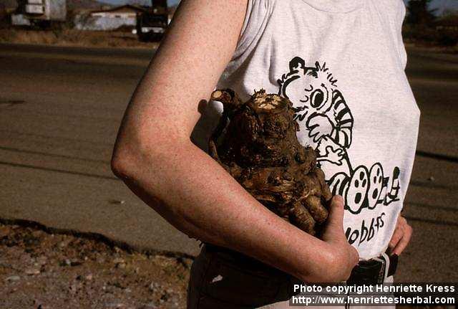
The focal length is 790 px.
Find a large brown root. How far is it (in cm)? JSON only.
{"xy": [270, 157], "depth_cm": 94.1}
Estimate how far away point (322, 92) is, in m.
1.012
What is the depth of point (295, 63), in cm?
99.8
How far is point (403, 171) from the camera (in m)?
1.147
